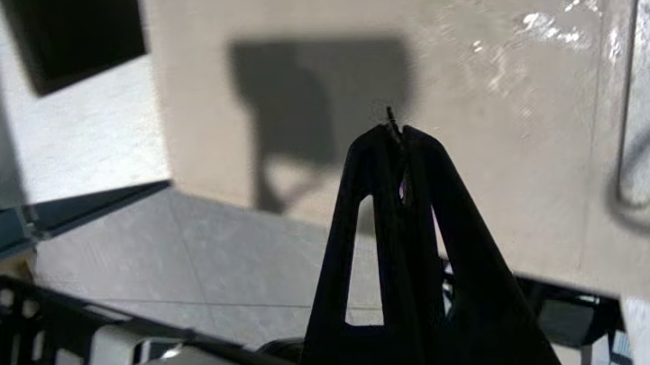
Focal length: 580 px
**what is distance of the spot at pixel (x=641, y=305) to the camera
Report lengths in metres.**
approx. 0.285 m

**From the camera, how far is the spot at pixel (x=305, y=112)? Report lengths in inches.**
approx. 14.9 in

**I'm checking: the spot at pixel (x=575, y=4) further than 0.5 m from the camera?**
no

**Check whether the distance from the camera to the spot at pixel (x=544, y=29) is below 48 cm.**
yes

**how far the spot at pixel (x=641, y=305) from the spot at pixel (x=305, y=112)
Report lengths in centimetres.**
approx. 22.3 cm

